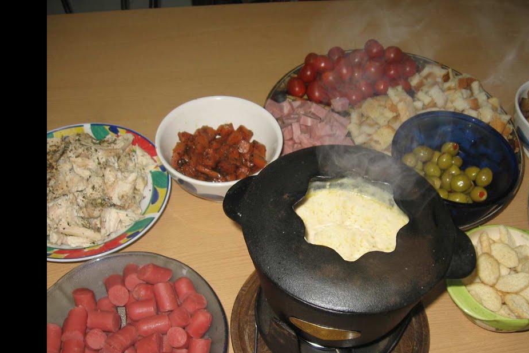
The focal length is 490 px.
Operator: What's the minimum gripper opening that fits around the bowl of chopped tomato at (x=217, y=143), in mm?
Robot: 163 millimetres
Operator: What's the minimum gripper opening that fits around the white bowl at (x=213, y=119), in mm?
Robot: 163 millimetres
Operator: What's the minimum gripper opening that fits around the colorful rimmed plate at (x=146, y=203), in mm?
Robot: 169 millimetres
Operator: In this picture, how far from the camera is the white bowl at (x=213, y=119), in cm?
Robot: 68.7 centimetres
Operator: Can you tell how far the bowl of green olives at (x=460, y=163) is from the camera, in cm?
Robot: 64.6 centimetres
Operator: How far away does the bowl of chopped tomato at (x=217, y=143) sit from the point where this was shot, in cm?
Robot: 65.2 centimetres
